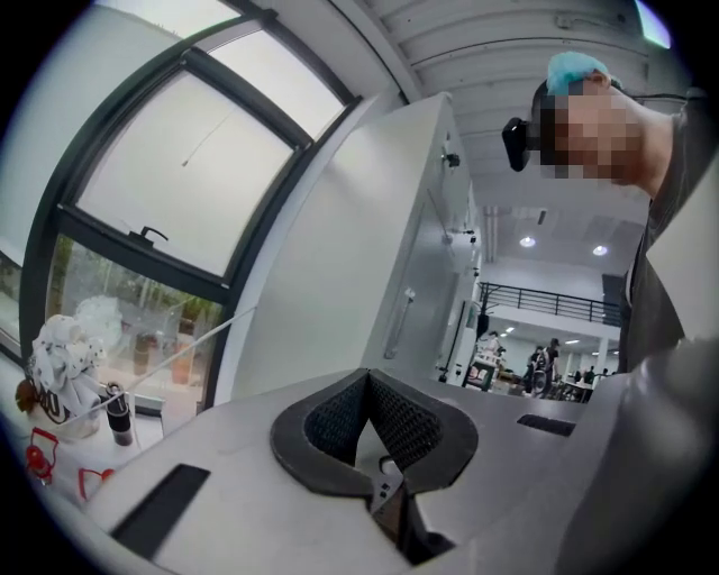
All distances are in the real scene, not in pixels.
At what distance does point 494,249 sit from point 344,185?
6.747 metres

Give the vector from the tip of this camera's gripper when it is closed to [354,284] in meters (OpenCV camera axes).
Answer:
(-0.025, -0.056, 0.132)

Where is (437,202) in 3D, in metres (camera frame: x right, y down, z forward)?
(0.143, -0.169, 0.307)

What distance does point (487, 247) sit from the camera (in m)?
5.257

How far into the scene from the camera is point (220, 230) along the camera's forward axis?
22.32 inches

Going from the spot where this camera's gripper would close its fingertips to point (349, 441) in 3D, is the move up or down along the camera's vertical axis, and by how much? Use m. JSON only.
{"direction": "down", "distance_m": 0.038}

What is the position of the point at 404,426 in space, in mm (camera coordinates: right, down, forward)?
(19, 70, 70)

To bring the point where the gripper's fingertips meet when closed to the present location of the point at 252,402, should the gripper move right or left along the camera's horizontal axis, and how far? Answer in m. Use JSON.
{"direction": "left", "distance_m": 0.060}

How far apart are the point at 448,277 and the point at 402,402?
0.417 metres

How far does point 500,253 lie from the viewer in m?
5.161

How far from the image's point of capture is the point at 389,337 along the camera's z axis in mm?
230

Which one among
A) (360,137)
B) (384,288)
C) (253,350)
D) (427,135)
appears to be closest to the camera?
(384,288)

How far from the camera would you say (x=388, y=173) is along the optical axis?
0.973 ft

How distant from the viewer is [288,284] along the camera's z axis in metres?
0.367

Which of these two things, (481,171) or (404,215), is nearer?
(404,215)

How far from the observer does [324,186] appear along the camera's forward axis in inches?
18.19

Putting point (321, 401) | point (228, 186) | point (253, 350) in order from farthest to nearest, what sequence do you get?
point (228, 186) → point (253, 350) → point (321, 401)

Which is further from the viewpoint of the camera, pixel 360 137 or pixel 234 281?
pixel 234 281

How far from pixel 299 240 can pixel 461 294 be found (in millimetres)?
603

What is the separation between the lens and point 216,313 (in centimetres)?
58.7

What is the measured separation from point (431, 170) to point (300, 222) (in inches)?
14.61

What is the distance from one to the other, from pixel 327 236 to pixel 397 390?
0.314 m

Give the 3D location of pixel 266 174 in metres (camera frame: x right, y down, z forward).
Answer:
(-0.472, -0.532, 0.651)

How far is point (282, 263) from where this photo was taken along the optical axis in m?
0.434

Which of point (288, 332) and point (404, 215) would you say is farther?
point (288, 332)

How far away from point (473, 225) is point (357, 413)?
85.2 centimetres

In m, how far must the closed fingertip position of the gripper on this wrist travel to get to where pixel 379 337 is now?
0.104
